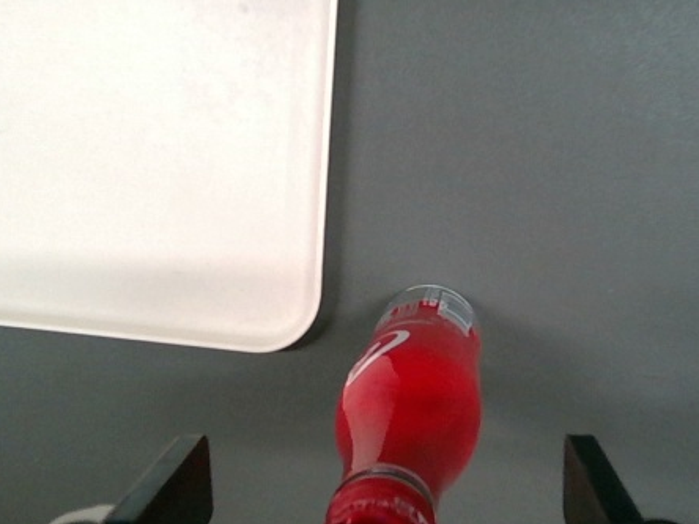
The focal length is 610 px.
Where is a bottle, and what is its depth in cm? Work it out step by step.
Pixel: (408, 408)
Opposite edges: (336, 425), (463, 468)
Apparent size = sqrt((463 - 336)^2 + (468 - 425)^2) = 134 px
Physical size ≈ 4.1 cm
Depth = focal length * physical size / apparent size = 610 * 4.1 / 134 = 18.7 cm
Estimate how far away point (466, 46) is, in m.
0.298
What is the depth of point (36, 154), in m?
0.315
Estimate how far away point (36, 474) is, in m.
0.338
